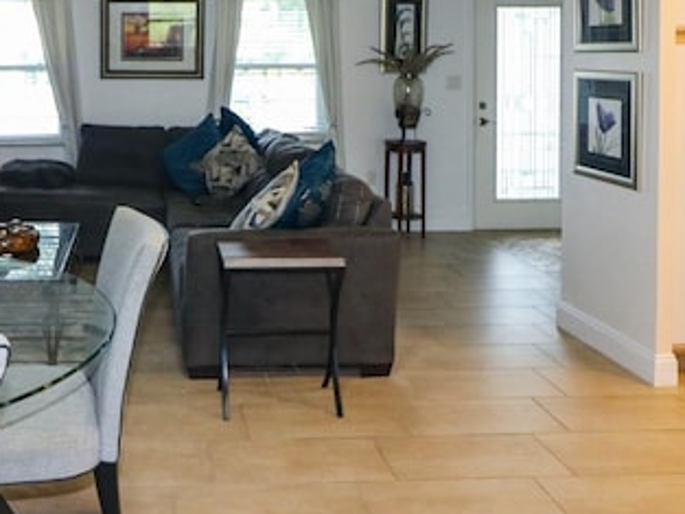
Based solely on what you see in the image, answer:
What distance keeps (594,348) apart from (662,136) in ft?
3.89

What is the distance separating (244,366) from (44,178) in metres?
3.50

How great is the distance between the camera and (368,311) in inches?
192

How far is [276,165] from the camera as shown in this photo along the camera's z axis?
6.80 m

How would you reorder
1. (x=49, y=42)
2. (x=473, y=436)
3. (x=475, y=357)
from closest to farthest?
(x=473, y=436) < (x=475, y=357) < (x=49, y=42)

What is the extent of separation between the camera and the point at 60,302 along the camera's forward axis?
3080 millimetres

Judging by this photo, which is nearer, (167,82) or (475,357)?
(475,357)

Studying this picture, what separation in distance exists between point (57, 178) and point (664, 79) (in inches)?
181

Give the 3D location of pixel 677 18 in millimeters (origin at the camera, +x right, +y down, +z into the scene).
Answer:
(1443, -1035, 4853)

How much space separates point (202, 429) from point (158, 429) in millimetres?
166

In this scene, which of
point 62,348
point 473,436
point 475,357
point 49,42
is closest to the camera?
point 62,348

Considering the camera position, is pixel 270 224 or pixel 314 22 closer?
pixel 270 224

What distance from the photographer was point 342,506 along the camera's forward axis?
3.48 metres

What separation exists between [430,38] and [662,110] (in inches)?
173

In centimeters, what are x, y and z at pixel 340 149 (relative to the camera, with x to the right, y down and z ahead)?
(-2, -88, 898)

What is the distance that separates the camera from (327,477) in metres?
3.72

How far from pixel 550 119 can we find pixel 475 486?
6143mm

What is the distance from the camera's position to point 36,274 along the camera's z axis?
3502 millimetres

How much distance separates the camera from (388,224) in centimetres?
498

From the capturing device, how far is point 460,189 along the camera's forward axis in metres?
9.28

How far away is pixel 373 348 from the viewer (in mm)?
4910

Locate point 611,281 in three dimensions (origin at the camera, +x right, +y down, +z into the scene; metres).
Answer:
(1.27, 0.11, 5.34)

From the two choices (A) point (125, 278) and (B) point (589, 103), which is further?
(B) point (589, 103)
